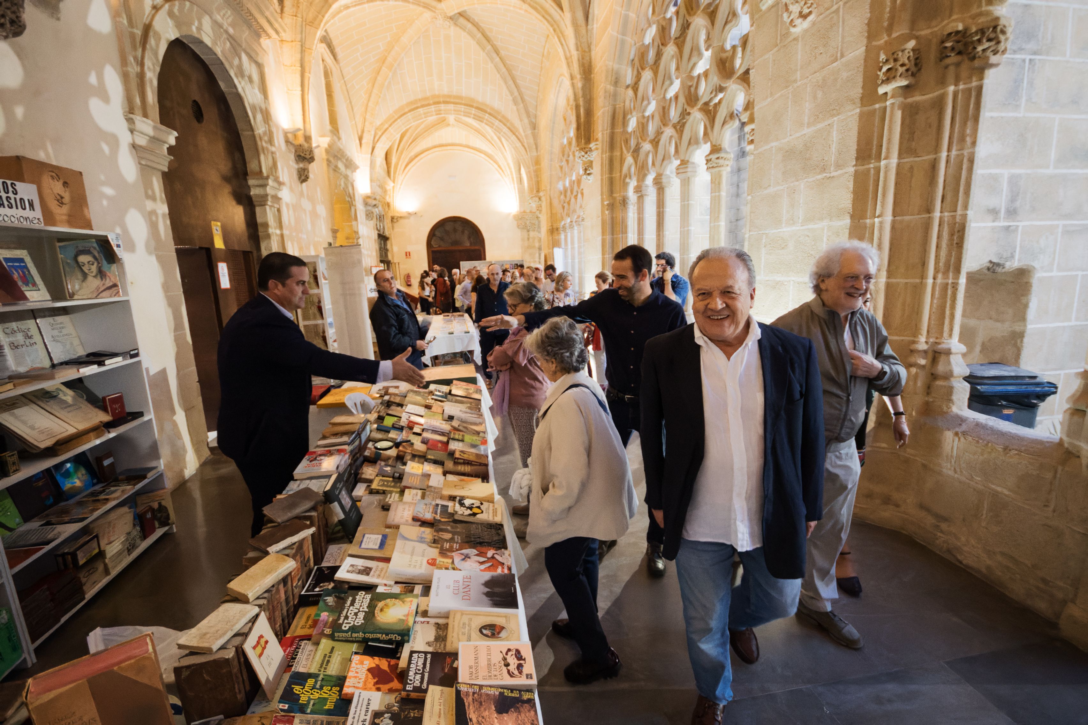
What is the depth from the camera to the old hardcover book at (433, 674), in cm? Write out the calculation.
Edges: (404, 675), (457, 675)
Real size across the line of sight ≈ 13.3 cm
Size in pixels = 457 − 404 = 53 px
Focal length ≈ 480 px
Depth = focal length × real size ÷ size in pixels = 480 × 13.3 ÷ 53 = 120.5 cm
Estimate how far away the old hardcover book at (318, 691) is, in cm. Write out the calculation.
Edges: (279, 698), (350, 702)
Real size across the line of sight ≈ 17.3 cm
Size in pixels = √((350 − 279)² + (702 − 698)²) = 71 px
Depth = focal length × real size ÷ size in pixels = 480 × 17.3 ÷ 71 = 117.0 cm
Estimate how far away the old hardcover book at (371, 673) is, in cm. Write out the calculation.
Edges: (346, 677), (402, 677)
Real size across the line of sight ≈ 14.3 cm
Size in pixels = 402 − 346 = 56 px
Depth = focal length × real size ÷ size in pixels = 480 × 14.3 ÷ 56 = 122.6 cm
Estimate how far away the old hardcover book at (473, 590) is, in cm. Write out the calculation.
Edges: (430, 593), (518, 593)
Real size across the line of sight ≈ 27.3 cm
Size in pixels = 518 − 430 = 88 px
Depth = focal length × real size ÷ size in pixels = 480 × 27.3 ÷ 88 = 148.9 cm
